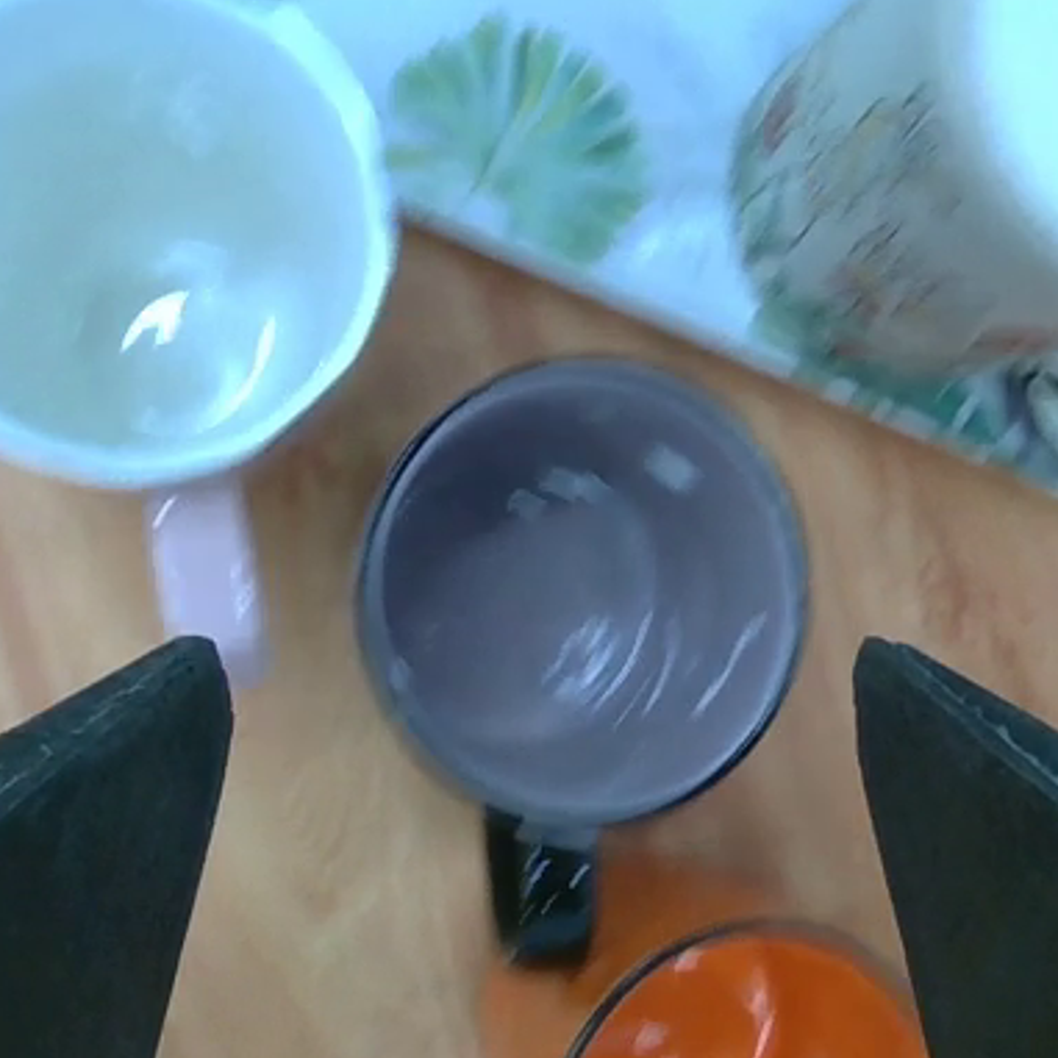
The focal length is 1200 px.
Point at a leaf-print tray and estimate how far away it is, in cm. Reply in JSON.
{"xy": [567, 6], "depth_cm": 31.6}
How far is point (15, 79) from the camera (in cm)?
19.2
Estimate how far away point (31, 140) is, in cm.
20.2
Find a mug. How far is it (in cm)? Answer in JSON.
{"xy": [118, 198], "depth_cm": 23.3}
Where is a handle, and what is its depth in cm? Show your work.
Pixel: (198, 531)
Endpoints: (159, 592), (255, 579)
Size in pixels = sqrt((255 - 159)**2 + (592 - 579)**2) = 97 px
True size ~ 1.6 cm
Depth = focal length * true size / size in pixels = 1200 * 1.6 / 97 = 19.8 cm
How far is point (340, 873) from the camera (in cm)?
29.6
